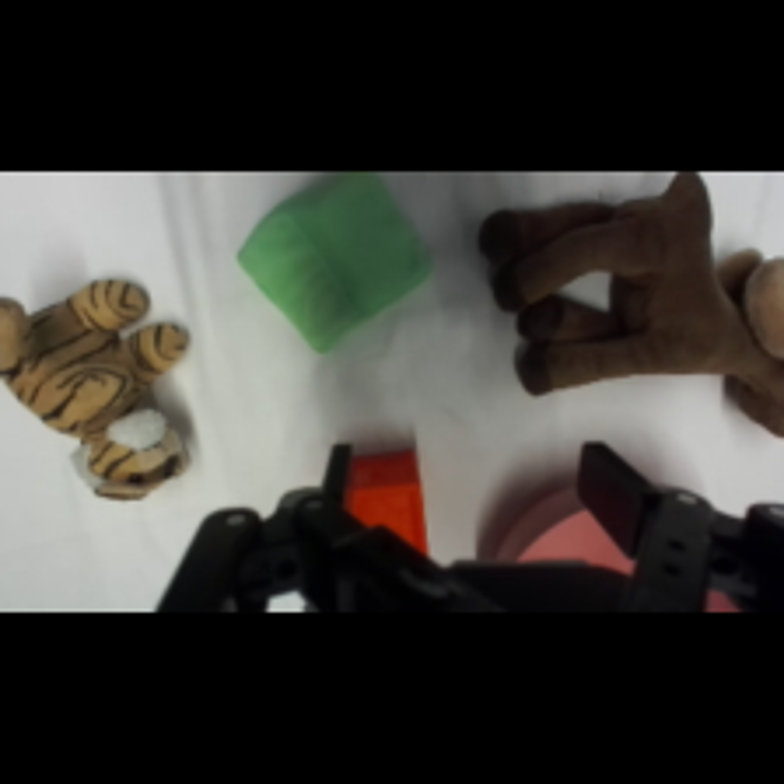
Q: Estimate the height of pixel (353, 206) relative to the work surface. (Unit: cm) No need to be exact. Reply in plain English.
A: It's 3 centimetres up.
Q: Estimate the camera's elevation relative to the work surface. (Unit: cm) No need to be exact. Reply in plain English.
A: It's 29 centimetres up.
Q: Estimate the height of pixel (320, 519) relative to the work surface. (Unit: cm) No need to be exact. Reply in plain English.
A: It's 20 centimetres up.
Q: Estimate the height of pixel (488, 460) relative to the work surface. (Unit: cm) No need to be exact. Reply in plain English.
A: Its height is 0 centimetres.
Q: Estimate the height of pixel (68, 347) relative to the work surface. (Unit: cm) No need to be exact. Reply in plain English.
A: It's 4 centimetres up.
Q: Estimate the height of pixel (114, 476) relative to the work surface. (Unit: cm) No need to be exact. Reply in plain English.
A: It's 5 centimetres up.
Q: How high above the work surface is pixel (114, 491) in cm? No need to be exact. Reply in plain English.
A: It's 5 centimetres up.
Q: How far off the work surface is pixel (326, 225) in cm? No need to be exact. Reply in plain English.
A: It's 4 centimetres up.
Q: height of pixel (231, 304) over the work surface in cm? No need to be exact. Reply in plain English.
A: Its height is 0 centimetres.
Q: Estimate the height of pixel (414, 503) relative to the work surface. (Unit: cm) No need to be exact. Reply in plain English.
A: It's 5 centimetres up.
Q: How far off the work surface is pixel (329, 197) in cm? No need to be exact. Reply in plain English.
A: It's 4 centimetres up.
